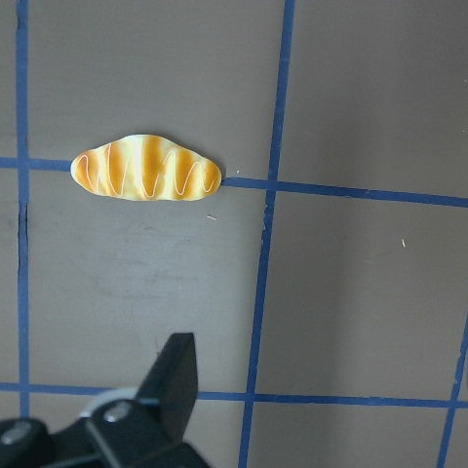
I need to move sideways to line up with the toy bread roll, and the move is 15.5 cm to the left.
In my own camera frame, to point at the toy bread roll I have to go up.
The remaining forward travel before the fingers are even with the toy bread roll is 26.3 cm.
